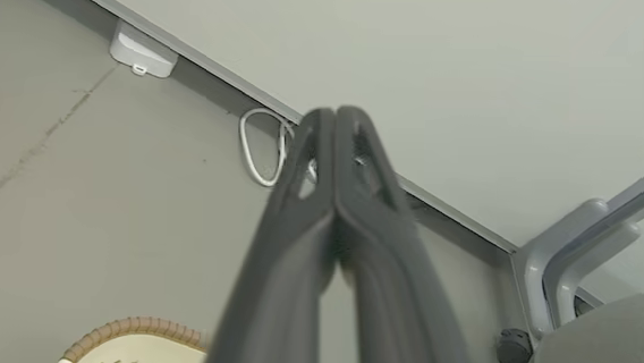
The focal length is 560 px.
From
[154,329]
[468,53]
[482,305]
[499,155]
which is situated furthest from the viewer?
[482,305]

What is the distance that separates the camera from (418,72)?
0.779 meters

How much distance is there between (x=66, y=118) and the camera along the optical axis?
71.3 cm

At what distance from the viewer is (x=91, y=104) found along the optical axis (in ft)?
2.446

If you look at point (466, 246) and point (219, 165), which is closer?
point (219, 165)

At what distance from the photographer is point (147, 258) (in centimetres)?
67.0

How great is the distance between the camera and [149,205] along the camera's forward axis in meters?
0.710

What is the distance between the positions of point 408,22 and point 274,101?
0.240m

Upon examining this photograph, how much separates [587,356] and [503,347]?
234 mm

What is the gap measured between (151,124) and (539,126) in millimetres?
562

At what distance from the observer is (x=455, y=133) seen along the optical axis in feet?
2.768

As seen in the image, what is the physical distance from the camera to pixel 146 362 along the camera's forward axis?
0.477 meters

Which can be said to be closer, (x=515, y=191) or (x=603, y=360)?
(x=603, y=360)

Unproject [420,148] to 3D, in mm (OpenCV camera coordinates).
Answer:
(155, -53, 872)

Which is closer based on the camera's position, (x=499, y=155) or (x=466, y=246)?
(x=499, y=155)

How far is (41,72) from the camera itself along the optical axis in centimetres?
73.0

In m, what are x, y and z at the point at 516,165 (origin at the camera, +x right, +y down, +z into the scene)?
(0.307, -0.026, 0.871)

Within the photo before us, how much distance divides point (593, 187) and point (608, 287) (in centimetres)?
25.5

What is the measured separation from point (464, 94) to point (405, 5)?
167 mm

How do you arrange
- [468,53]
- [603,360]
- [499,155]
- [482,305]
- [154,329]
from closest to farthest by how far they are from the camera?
[154,329]
[603,360]
[468,53]
[499,155]
[482,305]

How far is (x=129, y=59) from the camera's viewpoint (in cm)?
82.1

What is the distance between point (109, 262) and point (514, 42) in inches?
22.45

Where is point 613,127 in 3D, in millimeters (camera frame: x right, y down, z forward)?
(432, -78, 799)
